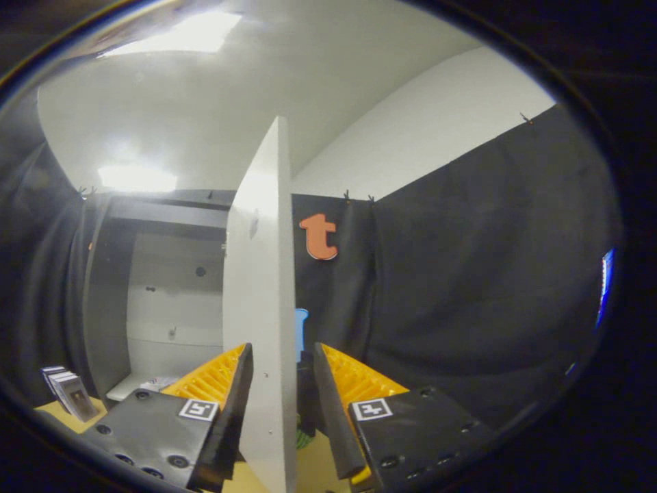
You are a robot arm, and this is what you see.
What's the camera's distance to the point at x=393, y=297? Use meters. 1.102 meters
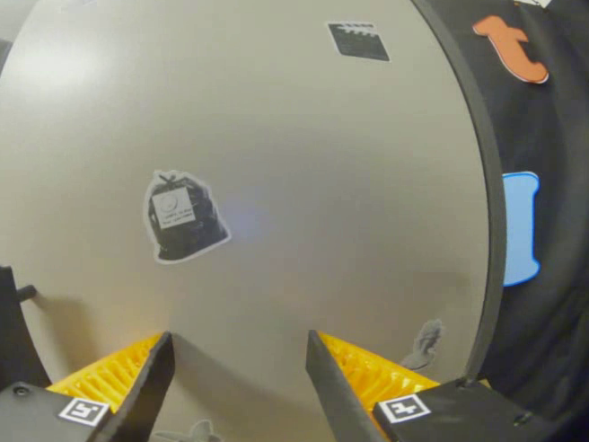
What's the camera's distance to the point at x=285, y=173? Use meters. 0.148 meters
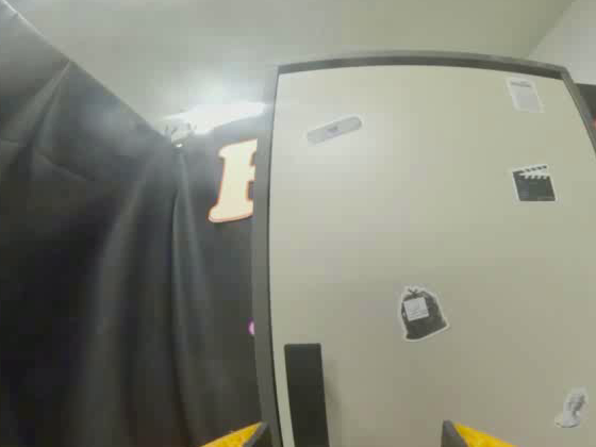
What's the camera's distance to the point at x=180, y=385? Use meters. 0.799 meters
